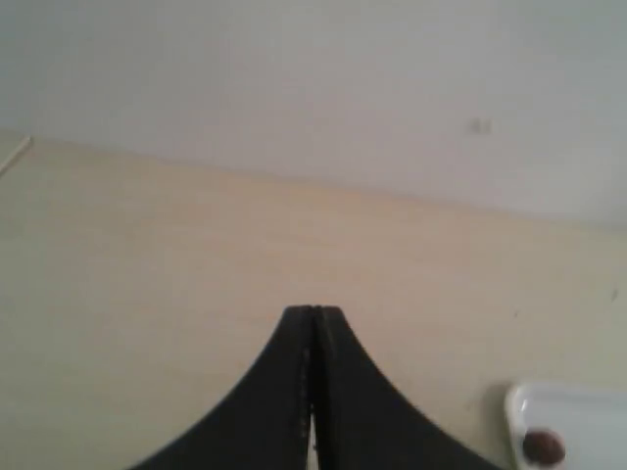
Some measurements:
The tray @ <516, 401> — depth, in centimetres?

41.4 centimetres

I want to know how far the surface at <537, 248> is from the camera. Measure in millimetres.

578 millimetres

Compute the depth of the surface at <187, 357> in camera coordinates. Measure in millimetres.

415 millimetres

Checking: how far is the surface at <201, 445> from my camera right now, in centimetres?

6.3 centimetres

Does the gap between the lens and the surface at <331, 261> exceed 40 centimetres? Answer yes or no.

yes

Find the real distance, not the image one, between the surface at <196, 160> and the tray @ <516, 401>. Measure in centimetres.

42.6 centimetres

